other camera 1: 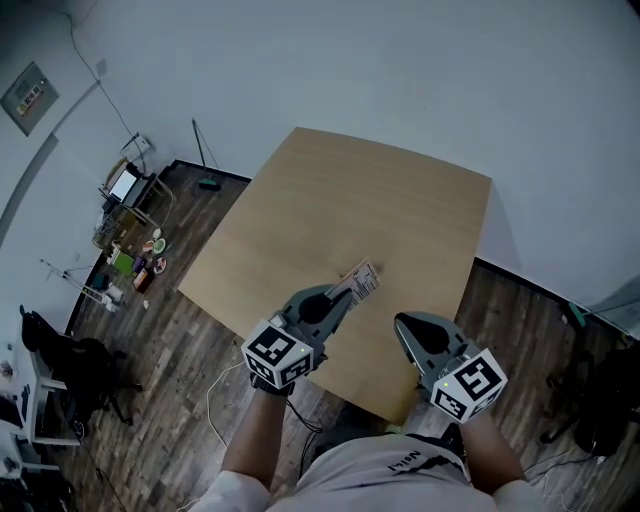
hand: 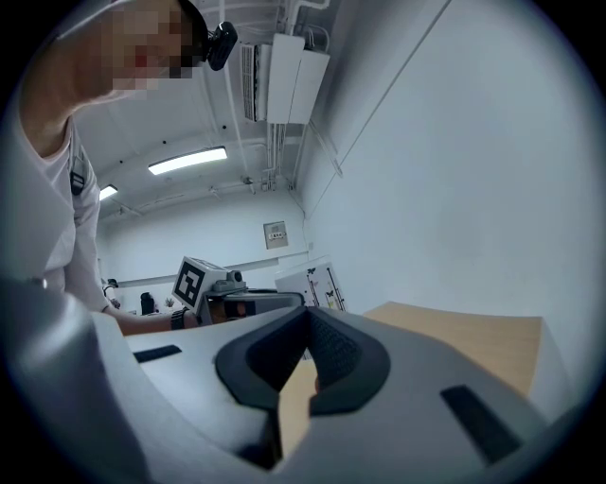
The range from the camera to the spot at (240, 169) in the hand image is 8 feet.
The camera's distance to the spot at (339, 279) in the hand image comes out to 6 feet.
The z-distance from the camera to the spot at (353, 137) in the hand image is 3 feet.
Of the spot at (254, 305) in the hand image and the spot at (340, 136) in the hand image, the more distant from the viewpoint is the spot at (340, 136) in the hand image.
